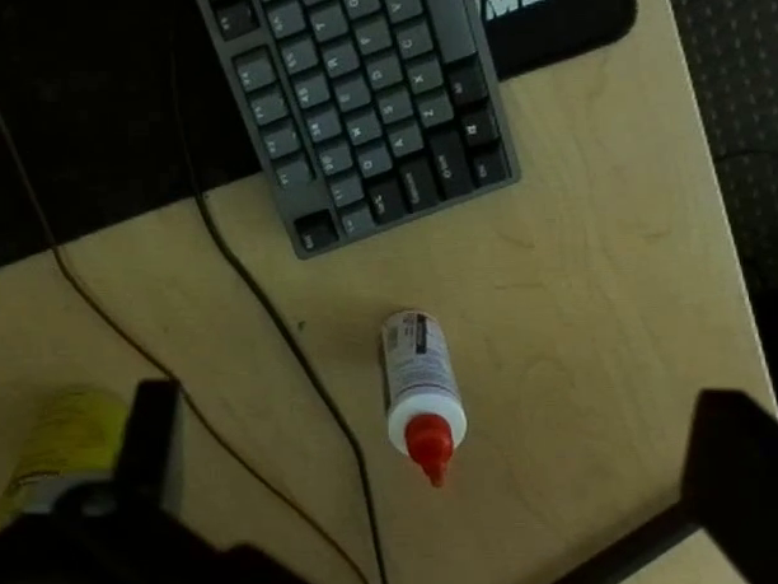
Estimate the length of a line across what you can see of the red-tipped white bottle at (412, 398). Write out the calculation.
Actual span: about 3.9 cm
Endpoints: (385, 401), (460, 395)
Span in the image = sqrt((460 - 385)^2 + (401 - 395)^2) = 75 px
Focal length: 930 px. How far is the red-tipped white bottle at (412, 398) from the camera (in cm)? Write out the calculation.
Distance from the camera = focal length * actual span / span in the image = 930 * 3.9 / 75 = 48.4 cm
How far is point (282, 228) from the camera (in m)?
0.547
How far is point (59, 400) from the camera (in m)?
0.598
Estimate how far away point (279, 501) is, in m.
0.635
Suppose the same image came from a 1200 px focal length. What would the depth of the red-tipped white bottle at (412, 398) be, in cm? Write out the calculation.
Distance from the camera = focal length * actual span / span in the image = 1200 * 3.9 / 75 = 62.4 cm
